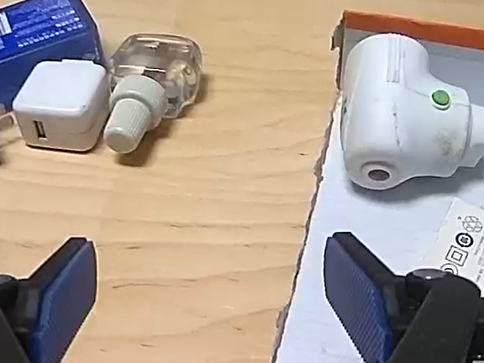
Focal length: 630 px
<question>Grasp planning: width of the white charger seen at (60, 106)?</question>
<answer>0.047 m</answer>
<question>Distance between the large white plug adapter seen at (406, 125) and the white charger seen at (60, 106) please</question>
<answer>0.159 m</answer>
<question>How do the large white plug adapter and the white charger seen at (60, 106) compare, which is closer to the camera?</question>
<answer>the large white plug adapter</answer>
